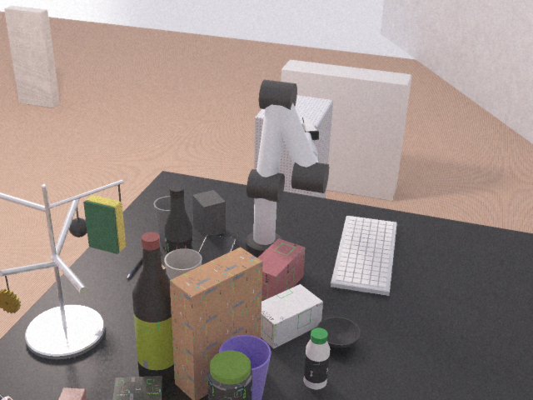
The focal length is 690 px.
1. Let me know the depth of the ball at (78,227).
1.42 m
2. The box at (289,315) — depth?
1.36 m
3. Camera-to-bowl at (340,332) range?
1.41 m
